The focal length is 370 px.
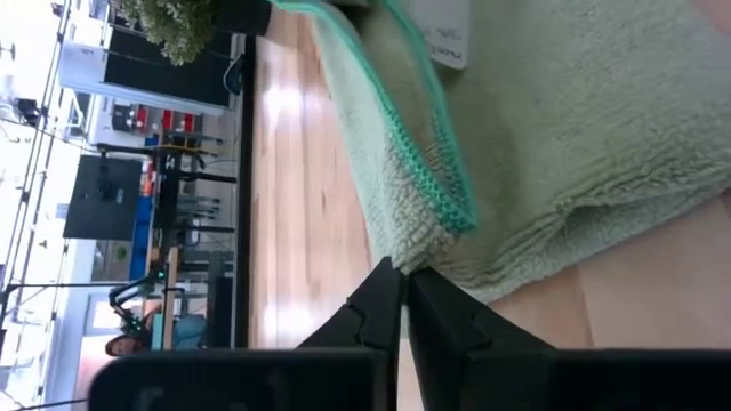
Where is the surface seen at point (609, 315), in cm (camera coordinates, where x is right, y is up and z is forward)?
(8.8, -3.9, 13.4)

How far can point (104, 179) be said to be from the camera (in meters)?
3.124

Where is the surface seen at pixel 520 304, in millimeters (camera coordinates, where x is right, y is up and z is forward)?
(68, -43, 165)

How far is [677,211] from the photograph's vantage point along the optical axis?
0.382 feet

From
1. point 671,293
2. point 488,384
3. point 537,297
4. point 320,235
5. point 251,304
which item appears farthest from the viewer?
point 251,304

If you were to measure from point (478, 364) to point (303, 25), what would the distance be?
0.479 m

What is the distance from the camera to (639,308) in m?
0.126

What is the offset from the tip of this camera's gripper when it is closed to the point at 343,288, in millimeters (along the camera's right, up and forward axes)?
(-31, -45, 193)

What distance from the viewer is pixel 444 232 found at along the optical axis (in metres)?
0.103

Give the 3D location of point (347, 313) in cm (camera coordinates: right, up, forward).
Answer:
(-0.4, -2.0, 7.0)

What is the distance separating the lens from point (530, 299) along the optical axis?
16.1 cm

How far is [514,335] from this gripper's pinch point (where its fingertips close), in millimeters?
50

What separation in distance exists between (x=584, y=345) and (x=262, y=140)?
52.2 cm

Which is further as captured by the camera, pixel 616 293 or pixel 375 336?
pixel 616 293

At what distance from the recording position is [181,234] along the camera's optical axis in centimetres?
345.1

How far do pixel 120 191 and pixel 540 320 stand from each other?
376.3 centimetres

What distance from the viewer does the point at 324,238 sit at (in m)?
0.338

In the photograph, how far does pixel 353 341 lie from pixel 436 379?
2.3cm

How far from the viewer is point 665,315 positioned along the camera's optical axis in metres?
0.120

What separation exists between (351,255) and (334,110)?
141 mm

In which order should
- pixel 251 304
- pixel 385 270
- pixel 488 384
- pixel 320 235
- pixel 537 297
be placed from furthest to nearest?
pixel 251 304, pixel 320 235, pixel 537 297, pixel 385 270, pixel 488 384

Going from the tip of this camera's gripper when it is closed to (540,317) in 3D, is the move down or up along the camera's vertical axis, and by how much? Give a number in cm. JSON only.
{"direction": "down", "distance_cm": 2.7}

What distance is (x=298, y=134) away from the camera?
42.3 centimetres

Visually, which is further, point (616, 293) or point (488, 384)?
point (616, 293)

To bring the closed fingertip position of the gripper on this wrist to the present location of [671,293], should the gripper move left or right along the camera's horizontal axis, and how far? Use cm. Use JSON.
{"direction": "right", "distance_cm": 8.8}

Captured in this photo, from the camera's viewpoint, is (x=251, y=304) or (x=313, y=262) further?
(x=251, y=304)

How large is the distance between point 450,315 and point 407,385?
0.180 m
